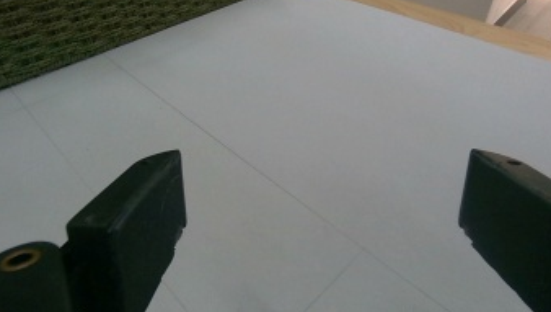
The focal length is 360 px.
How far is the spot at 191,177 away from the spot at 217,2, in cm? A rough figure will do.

Approximately 30 centimetres

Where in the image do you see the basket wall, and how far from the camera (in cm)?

108,2, 37 centimetres

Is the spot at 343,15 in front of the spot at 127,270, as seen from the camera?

No

